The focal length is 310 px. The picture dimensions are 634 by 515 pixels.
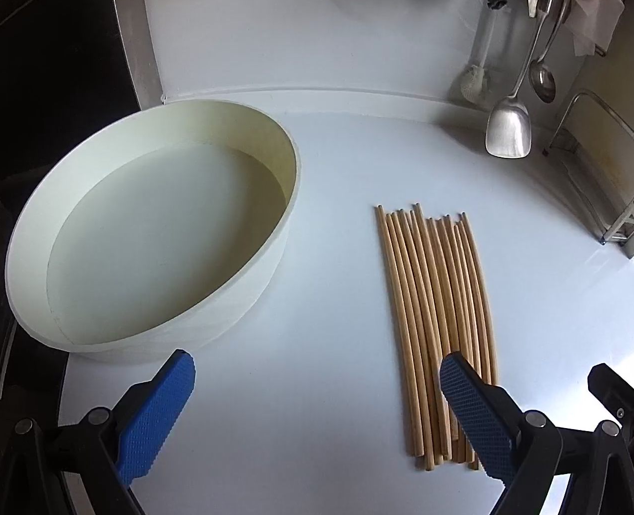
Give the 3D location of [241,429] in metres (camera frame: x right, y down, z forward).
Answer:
(-0.054, 0.120, 0.187)

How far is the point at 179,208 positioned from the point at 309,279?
0.143 m

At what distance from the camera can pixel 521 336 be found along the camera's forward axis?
234 mm

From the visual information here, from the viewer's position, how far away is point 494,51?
1.081 ft

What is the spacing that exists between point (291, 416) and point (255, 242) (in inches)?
5.51

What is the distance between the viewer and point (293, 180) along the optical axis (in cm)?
22.9

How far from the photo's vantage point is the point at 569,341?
0.753 ft

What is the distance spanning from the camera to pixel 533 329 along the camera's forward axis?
0.238 m

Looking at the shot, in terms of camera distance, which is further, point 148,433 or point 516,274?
point 516,274

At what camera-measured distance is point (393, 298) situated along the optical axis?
25.5cm

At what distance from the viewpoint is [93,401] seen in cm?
18.3

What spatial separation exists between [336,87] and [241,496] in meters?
0.490

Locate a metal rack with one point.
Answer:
(618,168)

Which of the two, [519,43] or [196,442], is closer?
[196,442]

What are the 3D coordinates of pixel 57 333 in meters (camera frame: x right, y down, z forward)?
(-0.214, 0.060, 0.179)

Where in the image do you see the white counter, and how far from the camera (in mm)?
[318,184], 334 mm

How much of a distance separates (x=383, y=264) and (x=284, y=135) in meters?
0.146

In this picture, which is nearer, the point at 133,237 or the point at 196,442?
the point at 196,442

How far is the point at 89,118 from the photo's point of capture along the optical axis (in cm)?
31.4
